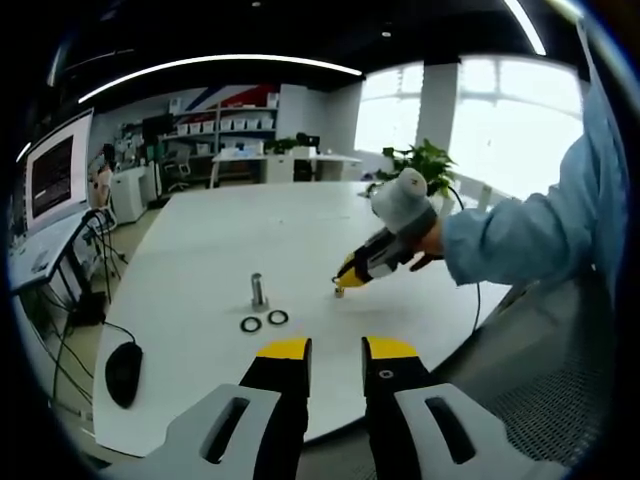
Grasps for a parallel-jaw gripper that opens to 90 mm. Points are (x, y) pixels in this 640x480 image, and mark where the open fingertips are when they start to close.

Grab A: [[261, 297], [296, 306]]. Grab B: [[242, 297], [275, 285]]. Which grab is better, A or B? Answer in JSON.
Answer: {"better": "B", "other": "finger_hits_object"}

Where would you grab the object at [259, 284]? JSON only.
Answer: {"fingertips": [[242, 286], [275, 293]]}

